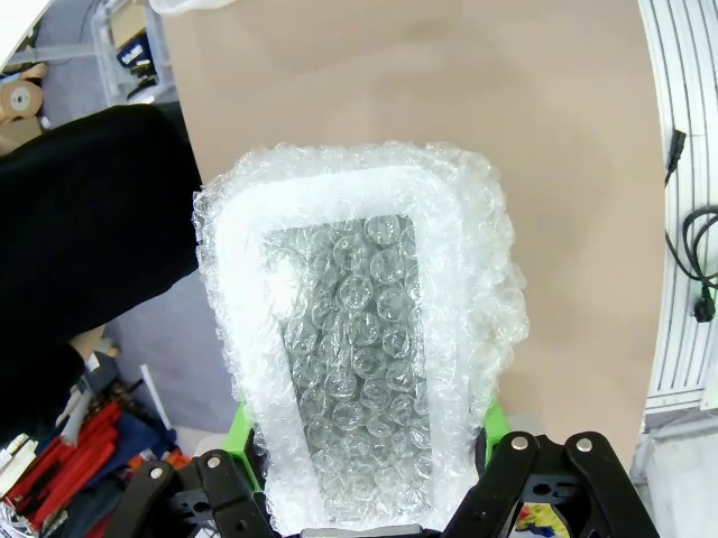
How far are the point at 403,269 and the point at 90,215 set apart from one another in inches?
21.67

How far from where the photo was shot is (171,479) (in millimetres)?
91

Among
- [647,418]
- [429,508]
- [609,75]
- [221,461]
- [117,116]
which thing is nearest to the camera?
[221,461]

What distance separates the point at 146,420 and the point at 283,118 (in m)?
2.976

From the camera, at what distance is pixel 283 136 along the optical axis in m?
0.487

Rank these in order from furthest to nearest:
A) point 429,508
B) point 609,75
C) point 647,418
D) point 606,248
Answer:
point 647,418
point 606,248
point 609,75
point 429,508

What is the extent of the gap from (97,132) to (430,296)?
24.92 inches

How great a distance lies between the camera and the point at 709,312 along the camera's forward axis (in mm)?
487

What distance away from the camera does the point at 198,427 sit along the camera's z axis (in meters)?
2.562

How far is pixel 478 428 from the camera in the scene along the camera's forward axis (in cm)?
11.4

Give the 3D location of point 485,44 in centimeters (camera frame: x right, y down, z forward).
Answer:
(13.0, -24.8, 37.5)

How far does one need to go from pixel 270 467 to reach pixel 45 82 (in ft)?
8.687

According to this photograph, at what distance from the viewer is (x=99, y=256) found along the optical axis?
49.7 cm

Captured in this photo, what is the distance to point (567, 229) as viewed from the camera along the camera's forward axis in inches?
17.02

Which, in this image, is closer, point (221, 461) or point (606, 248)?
point (221, 461)

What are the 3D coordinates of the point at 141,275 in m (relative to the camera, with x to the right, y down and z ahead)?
(-0.356, -0.001, 0.588)

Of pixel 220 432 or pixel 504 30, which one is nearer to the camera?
pixel 504 30

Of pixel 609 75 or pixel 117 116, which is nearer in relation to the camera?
pixel 609 75

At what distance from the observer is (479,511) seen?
7.5 cm

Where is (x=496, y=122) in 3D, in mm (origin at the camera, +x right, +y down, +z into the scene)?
(145, -167, 409)

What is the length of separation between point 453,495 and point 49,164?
0.588 m

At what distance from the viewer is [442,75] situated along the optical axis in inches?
15.91

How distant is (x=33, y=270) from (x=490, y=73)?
590mm
